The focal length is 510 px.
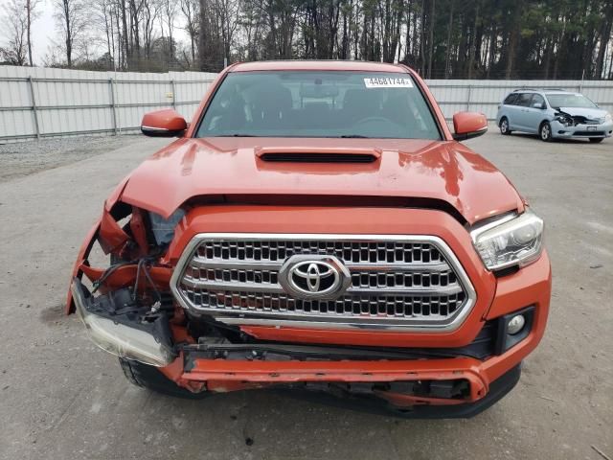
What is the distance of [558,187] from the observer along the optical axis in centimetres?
883

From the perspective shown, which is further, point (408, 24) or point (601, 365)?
point (408, 24)

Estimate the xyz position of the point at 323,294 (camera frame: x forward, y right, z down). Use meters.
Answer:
(1.83, 0.06, 0.23)

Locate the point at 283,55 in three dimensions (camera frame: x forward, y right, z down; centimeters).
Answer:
(4378, -203, -1509)

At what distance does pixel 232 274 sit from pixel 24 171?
34.9 ft

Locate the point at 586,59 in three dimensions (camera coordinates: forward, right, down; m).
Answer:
(42.53, 23.49, -14.25)

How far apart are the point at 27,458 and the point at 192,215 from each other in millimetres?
1414

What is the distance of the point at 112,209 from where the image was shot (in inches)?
94.2

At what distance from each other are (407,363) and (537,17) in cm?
4249

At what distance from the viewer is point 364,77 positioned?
3734 millimetres

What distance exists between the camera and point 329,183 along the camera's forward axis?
2016 millimetres

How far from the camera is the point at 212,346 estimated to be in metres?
2.01

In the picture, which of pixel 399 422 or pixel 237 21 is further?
pixel 237 21

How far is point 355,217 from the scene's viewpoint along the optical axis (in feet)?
6.13

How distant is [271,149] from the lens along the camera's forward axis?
240 centimetres

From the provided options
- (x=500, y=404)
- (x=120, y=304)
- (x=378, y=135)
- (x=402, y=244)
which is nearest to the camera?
(x=402, y=244)

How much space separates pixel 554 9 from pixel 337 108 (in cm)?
4228

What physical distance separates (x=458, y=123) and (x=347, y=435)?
236 centimetres

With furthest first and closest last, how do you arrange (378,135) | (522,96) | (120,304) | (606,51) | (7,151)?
(606,51) > (522,96) > (7,151) > (378,135) > (120,304)

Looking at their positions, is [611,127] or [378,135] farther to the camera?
[611,127]

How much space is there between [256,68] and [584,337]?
10.0ft

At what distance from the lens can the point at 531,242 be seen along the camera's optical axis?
6.86ft

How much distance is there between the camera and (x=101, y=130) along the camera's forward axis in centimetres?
1853
